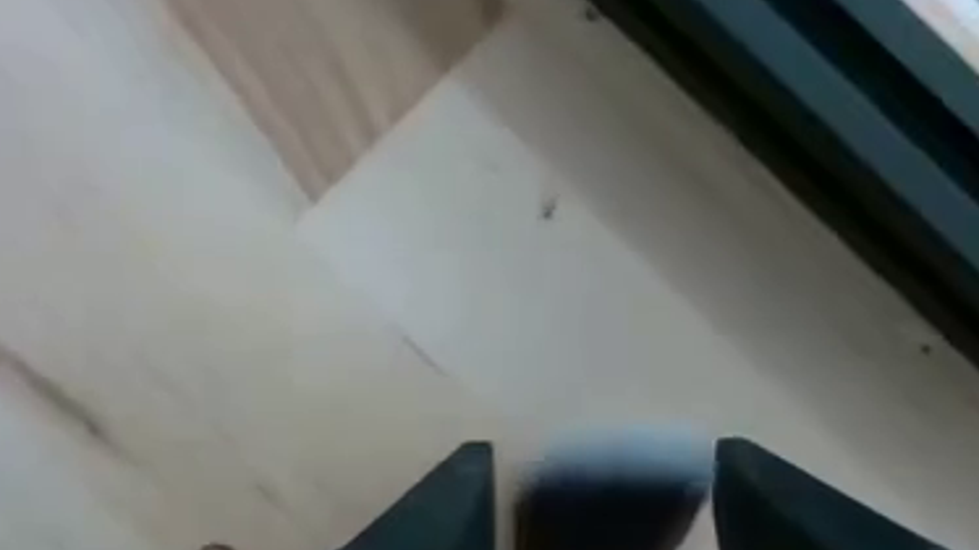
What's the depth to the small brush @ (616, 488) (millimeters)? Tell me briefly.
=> Maybe 107 mm.
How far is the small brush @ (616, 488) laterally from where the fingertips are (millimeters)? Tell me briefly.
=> Maybe 1 mm left.
